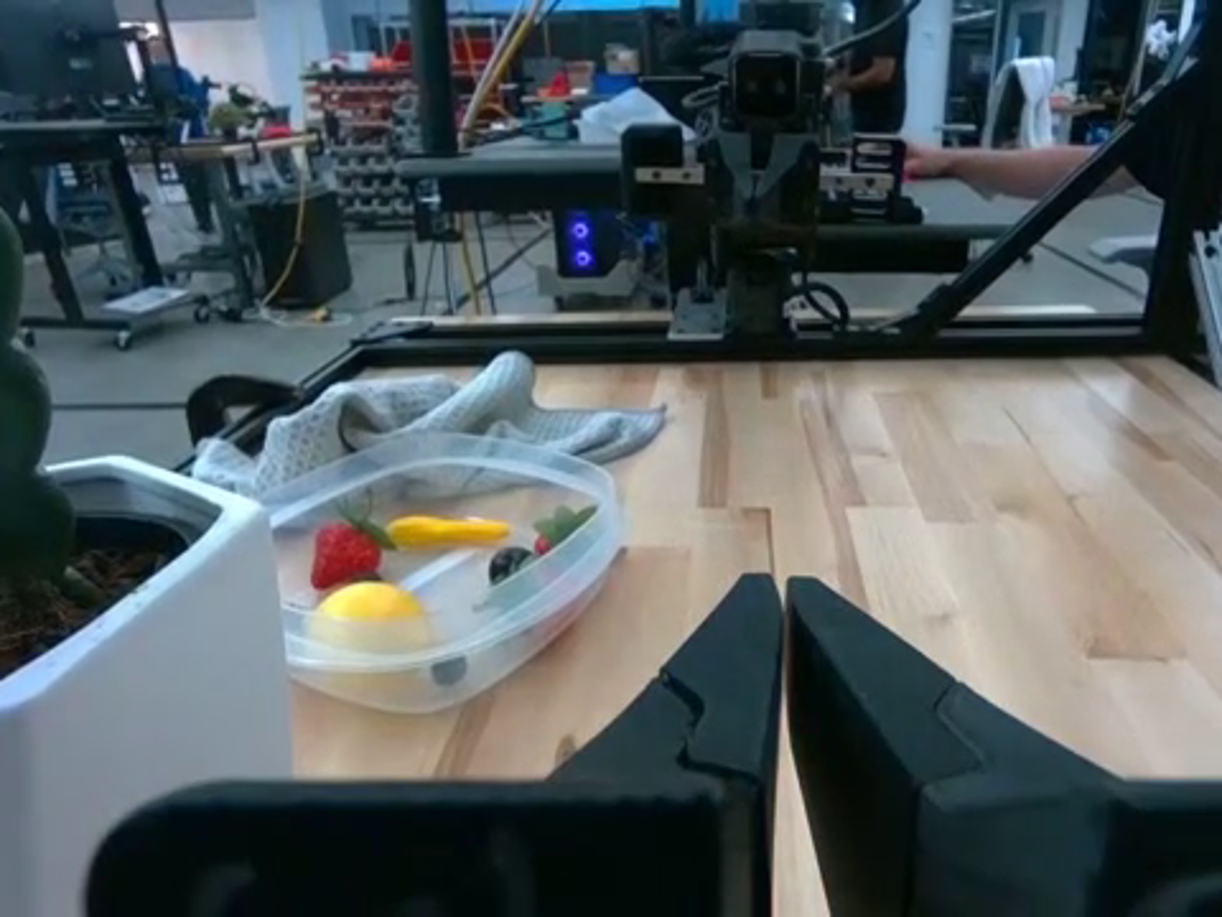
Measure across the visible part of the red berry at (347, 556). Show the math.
Physical size ≈ 3.4 cm
Edge pixels: (314, 556), (380, 556)
Size in the image = 380 − 314 = 66 px
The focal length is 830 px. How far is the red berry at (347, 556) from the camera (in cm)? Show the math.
Depth = focal length × physical size / size in the image = 830 × 3.4 / 66 = 42.8 cm
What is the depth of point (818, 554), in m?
0.470
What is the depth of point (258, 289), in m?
4.529
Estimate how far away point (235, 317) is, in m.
4.394
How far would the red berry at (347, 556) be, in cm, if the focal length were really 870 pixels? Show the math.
Depth = focal length × physical size / size in the image = 870 × 3.4 / 66 = 44.8 cm
